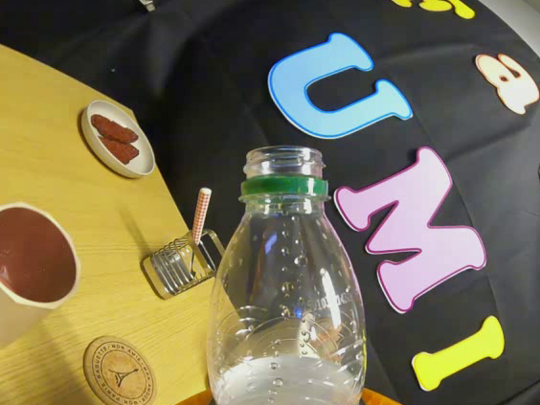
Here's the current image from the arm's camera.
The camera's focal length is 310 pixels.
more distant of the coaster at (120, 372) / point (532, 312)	point (532, 312)
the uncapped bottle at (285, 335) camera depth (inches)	3.5
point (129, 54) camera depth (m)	0.814
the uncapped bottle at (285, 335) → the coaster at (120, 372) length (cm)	26.4
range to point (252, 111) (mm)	753
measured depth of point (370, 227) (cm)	67.4
